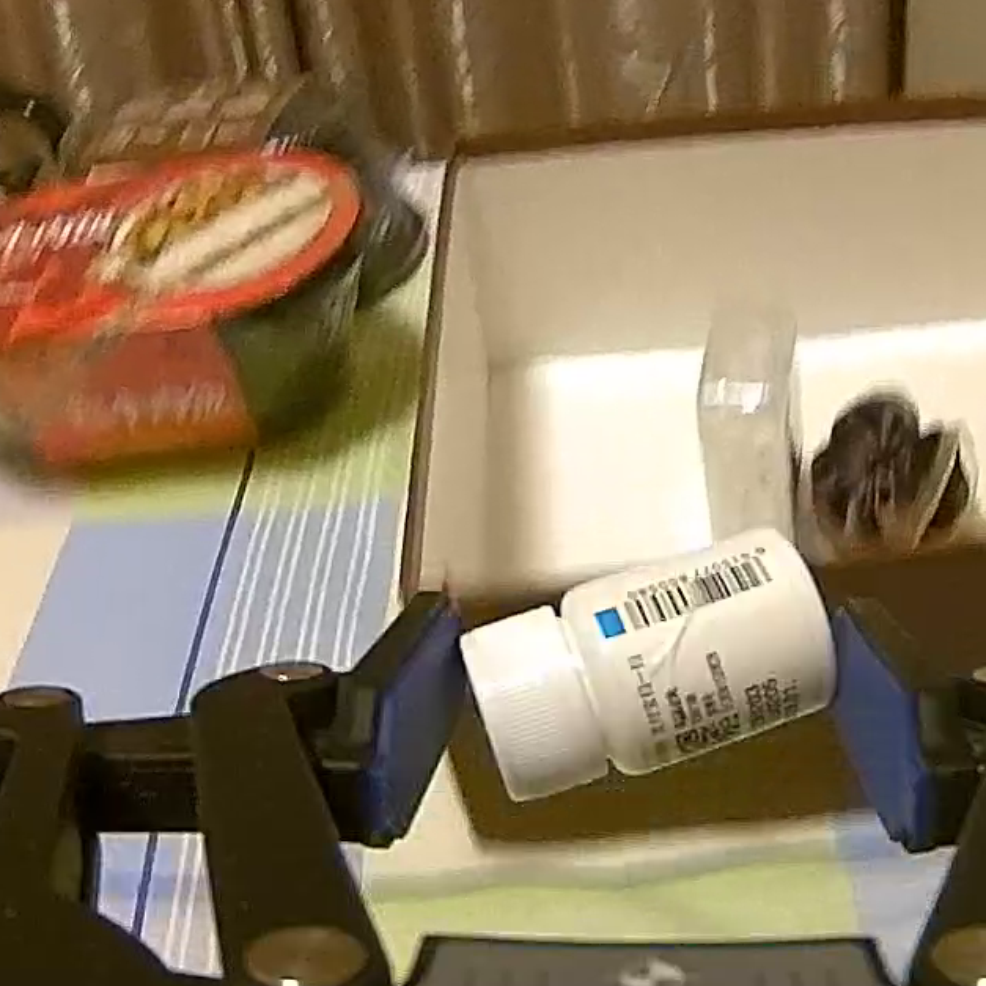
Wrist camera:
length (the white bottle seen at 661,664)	45 mm
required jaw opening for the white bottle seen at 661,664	26 mm
